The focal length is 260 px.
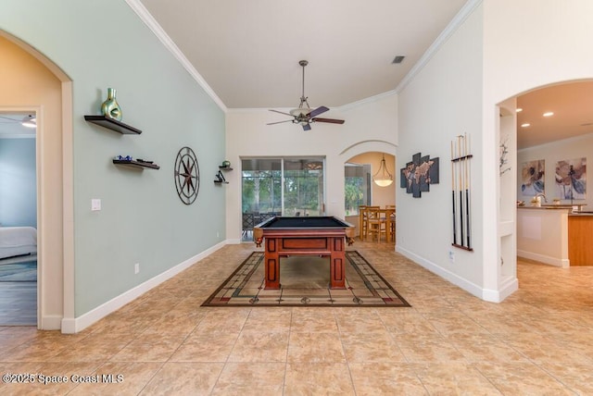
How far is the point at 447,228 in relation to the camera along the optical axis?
3.81 meters

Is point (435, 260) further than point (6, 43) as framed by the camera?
Yes

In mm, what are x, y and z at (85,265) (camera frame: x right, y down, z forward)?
(-2051, 654, 2488)

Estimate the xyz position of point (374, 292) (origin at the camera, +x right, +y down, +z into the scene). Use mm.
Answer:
(1013, 1229, 3311)

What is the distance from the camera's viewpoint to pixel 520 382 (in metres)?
1.71

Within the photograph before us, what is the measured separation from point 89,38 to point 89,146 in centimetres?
109

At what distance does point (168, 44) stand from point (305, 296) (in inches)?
167

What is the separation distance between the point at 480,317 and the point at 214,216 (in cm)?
520

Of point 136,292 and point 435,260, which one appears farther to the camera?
point 435,260

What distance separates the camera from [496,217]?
298 centimetres

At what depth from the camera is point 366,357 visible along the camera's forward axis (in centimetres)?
198

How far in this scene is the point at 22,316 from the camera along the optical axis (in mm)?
2684

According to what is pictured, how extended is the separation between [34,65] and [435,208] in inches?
207

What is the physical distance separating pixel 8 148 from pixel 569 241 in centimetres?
1265

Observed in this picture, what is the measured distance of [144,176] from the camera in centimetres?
341

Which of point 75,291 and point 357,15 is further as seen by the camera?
point 357,15

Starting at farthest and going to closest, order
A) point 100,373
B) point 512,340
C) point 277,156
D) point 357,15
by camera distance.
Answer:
point 277,156, point 357,15, point 512,340, point 100,373

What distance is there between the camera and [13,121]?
5738 mm

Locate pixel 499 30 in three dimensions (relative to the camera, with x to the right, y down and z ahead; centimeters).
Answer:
(232, -192, 292)

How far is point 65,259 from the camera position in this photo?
93.7 inches

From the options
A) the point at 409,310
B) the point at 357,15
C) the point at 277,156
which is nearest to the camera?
the point at 409,310

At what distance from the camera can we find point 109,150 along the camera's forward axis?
111 inches

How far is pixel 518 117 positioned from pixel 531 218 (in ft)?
6.97
